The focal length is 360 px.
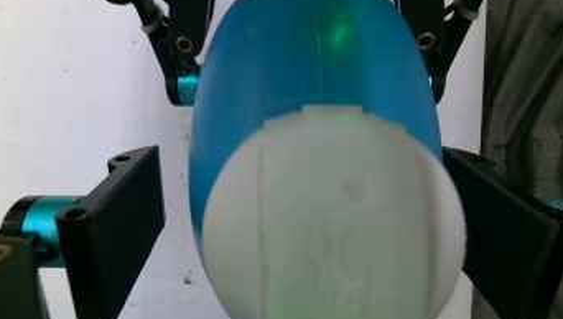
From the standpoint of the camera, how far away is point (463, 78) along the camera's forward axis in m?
0.324

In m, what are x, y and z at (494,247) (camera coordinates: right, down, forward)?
(0.048, 0.020, 0.083)

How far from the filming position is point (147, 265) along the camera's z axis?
33.1cm

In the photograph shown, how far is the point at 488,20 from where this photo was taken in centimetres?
35.7

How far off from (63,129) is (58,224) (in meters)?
0.310

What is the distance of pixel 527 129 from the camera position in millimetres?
358

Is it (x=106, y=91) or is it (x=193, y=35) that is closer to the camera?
(x=193, y=35)

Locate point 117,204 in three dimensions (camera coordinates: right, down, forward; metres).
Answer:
(-0.037, 0.010, 0.079)

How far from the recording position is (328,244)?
47 millimetres

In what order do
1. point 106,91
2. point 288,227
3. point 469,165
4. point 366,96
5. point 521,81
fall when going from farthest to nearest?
point 521,81, point 106,91, point 469,165, point 366,96, point 288,227

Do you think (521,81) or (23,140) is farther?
(521,81)

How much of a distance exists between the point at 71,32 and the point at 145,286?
250 mm

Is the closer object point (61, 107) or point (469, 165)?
point (469, 165)

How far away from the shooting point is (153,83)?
32.5 cm

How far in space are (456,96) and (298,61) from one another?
0.299 m

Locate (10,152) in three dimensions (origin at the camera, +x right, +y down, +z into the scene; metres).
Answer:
(-0.261, -0.007, 0.328)

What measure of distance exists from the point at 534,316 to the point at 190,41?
0.372 feet

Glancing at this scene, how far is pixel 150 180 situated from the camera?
10.4 centimetres

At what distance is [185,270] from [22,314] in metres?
0.298

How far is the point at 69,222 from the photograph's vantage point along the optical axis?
0.220ft

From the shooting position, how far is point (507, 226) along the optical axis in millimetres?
79

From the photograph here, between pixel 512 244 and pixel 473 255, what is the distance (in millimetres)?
14

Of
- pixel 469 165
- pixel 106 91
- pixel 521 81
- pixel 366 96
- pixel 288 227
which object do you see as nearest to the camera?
pixel 288 227
